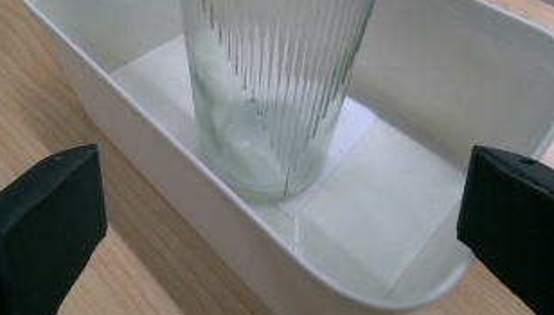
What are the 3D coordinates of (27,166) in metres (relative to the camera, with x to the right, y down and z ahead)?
(-0.160, 0.006, 0.238)

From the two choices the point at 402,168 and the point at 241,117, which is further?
the point at 402,168

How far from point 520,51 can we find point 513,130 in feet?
0.14

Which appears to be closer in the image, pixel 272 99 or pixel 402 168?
pixel 272 99

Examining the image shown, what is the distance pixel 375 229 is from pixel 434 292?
115mm

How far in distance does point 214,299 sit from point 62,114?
0.557 ft

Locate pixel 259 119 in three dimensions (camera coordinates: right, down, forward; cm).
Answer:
(-0.8, -1.6, 16.9)

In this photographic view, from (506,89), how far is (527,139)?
0.102ft

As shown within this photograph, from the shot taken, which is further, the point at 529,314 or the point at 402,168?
the point at 402,168

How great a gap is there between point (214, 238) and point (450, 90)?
17.0cm

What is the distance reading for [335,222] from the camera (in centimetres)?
23.2

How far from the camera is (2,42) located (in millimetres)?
302

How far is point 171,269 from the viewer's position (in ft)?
0.69

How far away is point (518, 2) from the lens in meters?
0.39

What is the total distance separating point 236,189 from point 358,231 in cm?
7.4

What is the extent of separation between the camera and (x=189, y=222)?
0.22 metres

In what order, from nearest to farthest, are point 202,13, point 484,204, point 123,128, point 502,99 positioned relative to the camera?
point 484,204, point 202,13, point 123,128, point 502,99

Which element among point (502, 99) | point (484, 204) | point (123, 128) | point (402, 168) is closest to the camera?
point (484, 204)

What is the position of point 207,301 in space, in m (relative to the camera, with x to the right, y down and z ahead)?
(-0.036, 0.074, 0.203)

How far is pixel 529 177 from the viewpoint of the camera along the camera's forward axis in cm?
8.1

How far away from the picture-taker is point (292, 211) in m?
0.23

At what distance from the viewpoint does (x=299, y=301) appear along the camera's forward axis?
0.15m

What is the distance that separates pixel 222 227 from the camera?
0.17 metres
